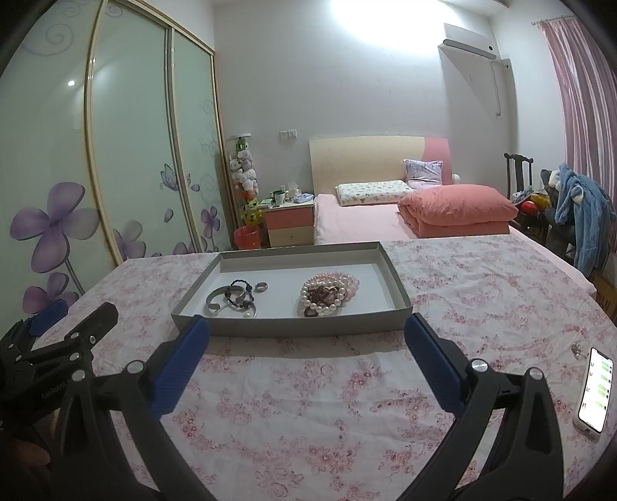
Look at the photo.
- is the spot at pixel (322, 318) nearer to camera compared to the spot at pixel (307, 171)
- yep
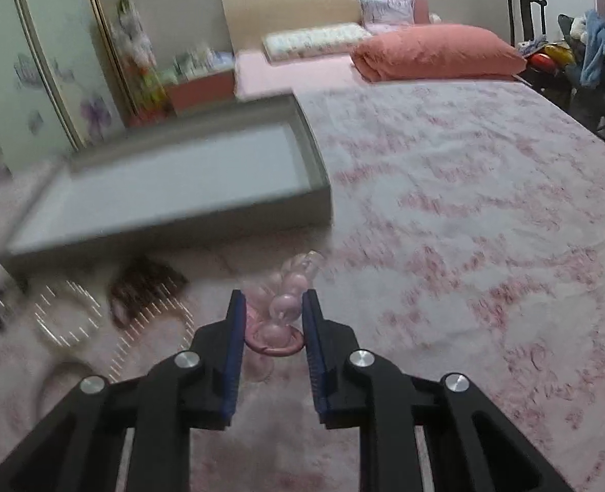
- is the spot at pixel (409, 283) nearer to camera compared to the spot at pixel (262, 343)
- nope
